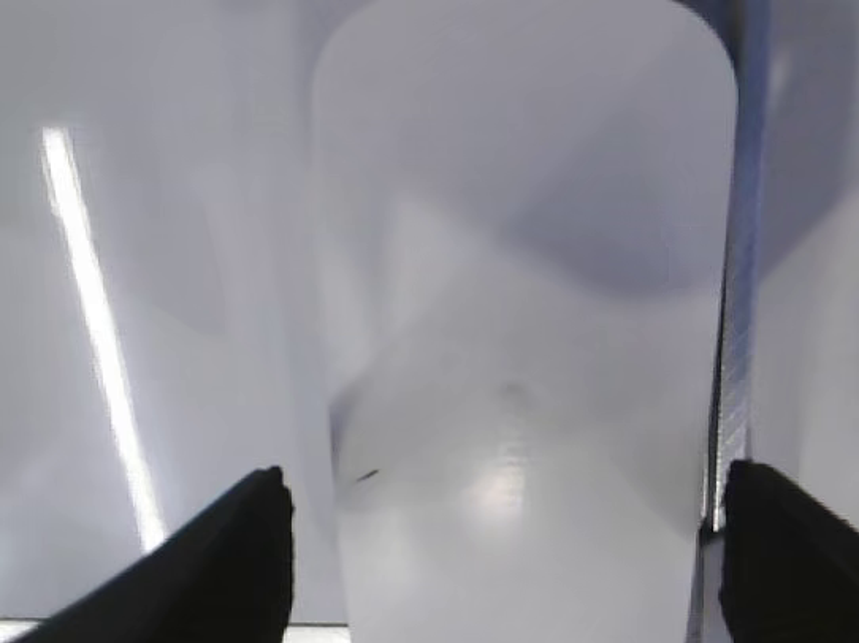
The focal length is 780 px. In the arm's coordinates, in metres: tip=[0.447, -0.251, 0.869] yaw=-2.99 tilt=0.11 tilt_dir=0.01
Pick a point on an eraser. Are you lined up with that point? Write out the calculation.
Eraser: pixel (523, 365)
Going straight down, the gripper lands at: (507, 482)
Error right in the picture ≈ 0.002 m
Error up in the picture ≈ 0.021 m
Picture right, in the arm's axes = (cos(yaw), sin(yaw)) = (cos(-2.99), sin(-2.99)) = (-0.989, -0.151)
Picture up, in the arm's axes = (-sin(yaw), cos(yaw)) = (0.151, -0.989)
Move = error right · picture right + error up · picture up = 0.002 · (-0.989, -0.151) + 0.021 · (0.151, -0.989) = (0.001, -0.021) m
Target = tip + move = (0.447, -0.251) + (0.001, -0.021) = (0.448, -0.272) m
Distance to move = √(0.001² + (-0.021)²) = 0.021 m
Lined up (within 0.02 m)? 0.021 ≥ 0.02, so no
